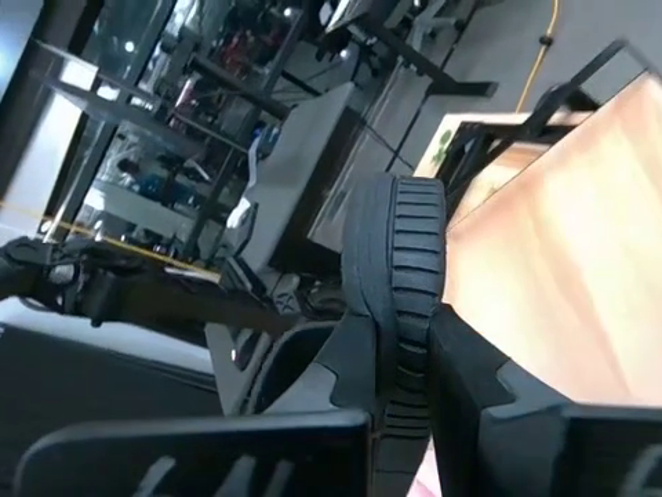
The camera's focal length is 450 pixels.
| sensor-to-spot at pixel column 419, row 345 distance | 9.7 centimetres |
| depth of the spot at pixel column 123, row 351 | 347.2 centimetres |
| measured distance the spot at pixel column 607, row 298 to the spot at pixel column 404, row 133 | 289.6 centimetres |
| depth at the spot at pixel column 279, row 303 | 65.3 centimetres |
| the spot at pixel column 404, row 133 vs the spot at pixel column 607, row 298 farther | the spot at pixel column 404, row 133 |
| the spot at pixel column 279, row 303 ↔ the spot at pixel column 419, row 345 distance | 56.6 centimetres |
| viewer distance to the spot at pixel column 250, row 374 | 99.4 centimetres |
